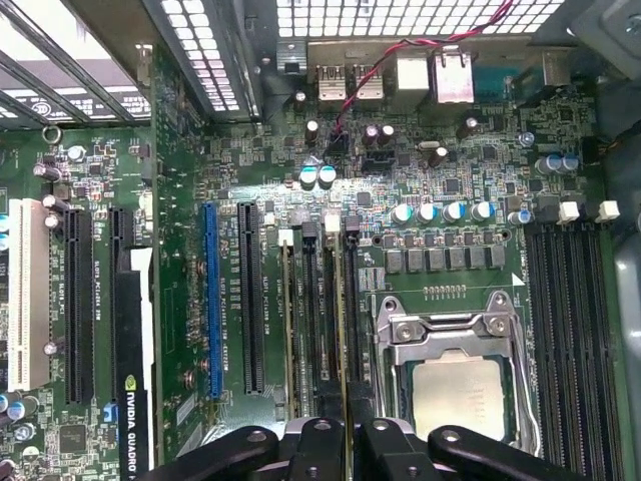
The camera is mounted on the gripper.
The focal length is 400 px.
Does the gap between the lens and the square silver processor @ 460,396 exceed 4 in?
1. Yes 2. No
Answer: 1.
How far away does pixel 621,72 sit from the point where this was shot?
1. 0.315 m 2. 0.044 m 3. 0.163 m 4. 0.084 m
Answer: 3.
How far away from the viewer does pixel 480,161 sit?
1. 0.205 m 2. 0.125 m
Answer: 1.
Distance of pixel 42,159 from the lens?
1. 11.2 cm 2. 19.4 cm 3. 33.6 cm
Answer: 2.
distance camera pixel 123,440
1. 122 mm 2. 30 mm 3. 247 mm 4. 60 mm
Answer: 1.
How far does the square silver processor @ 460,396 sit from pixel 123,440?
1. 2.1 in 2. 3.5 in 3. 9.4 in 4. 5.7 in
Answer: 4.
